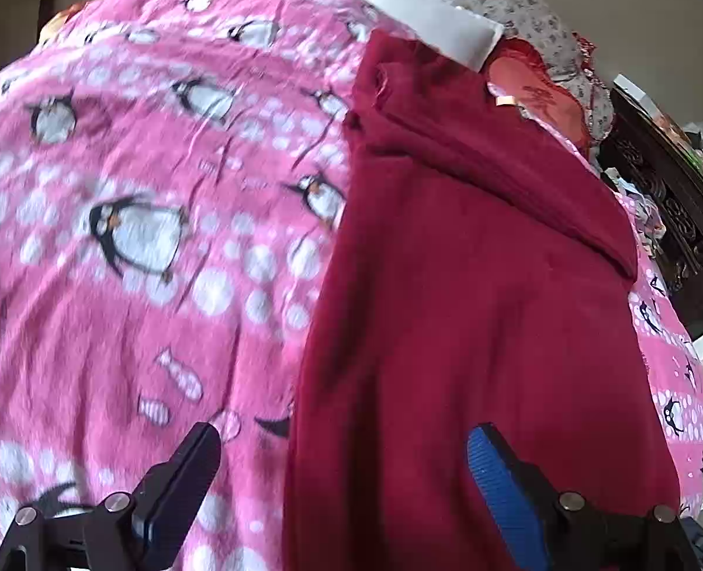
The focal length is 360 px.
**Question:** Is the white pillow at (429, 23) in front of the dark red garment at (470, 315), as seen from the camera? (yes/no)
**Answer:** no

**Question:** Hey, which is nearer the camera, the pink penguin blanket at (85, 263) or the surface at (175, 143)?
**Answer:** The pink penguin blanket at (85, 263) is closer.

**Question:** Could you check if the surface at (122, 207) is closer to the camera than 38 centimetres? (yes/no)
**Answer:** yes

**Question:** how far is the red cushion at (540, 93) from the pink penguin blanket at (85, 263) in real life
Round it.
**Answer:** Looks like 111 centimetres.

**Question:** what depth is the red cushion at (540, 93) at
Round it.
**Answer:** Maybe 83 centimetres.

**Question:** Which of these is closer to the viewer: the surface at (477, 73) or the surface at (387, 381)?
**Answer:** The surface at (387, 381) is the nearer one.

